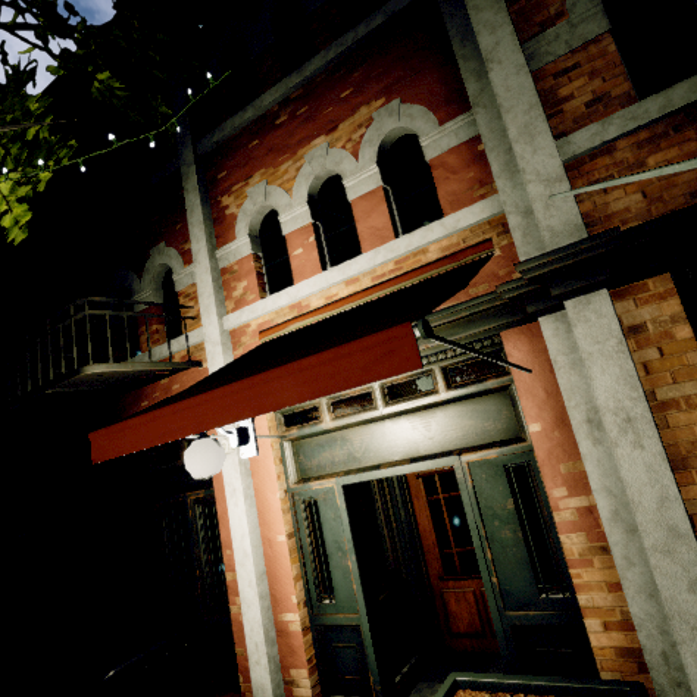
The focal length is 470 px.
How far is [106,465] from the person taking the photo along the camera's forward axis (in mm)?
7940

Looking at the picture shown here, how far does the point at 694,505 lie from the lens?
112 inches

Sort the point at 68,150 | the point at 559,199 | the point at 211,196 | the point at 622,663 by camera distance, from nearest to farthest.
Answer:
the point at 559,199, the point at 622,663, the point at 68,150, the point at 211,196

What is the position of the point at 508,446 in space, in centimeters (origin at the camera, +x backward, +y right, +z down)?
(-413, 142, 85)

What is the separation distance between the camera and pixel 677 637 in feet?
9.20

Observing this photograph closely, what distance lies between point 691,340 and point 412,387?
2.51m

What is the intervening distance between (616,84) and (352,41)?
9.96ft

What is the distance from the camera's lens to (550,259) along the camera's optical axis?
2996 millimetres

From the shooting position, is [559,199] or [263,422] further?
[263,422]

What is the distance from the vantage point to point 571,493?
3701 millimetres

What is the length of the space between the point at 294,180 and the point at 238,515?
3.90m

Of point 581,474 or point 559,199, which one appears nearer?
point 559,199

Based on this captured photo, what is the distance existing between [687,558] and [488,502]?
170 cm

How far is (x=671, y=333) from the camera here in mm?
2892

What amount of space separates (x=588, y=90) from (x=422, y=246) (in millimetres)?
1899

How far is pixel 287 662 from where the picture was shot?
5443 millimetres

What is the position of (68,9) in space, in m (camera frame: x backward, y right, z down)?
(-3.72, -2.21, -2.70)

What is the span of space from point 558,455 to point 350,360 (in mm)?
2216

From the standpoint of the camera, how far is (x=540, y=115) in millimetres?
3212

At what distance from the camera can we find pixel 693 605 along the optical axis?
275cm

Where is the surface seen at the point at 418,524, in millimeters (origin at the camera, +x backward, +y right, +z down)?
(-5927, 878, 2112)

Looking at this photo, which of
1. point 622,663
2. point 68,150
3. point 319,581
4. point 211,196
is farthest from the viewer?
point 211,196
